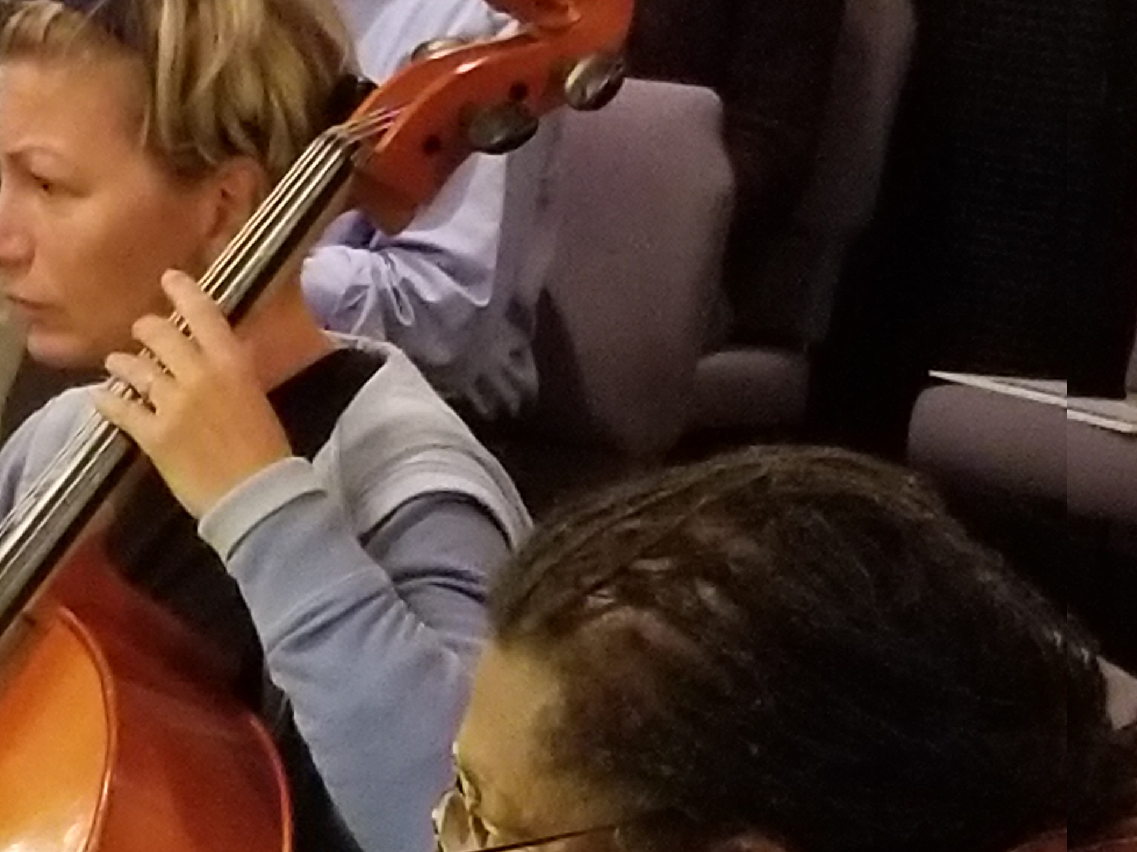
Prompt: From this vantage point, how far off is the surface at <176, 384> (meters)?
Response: 2.480 meters

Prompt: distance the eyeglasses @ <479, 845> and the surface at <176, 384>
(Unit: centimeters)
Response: 47.8 centimeters

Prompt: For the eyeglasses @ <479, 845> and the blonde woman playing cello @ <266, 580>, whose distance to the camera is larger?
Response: The blonde woman playing cello

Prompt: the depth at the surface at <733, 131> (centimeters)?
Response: 266.5 centimeters

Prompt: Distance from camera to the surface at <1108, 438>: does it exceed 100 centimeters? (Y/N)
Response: Y

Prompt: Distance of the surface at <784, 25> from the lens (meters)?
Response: 2.614 meters

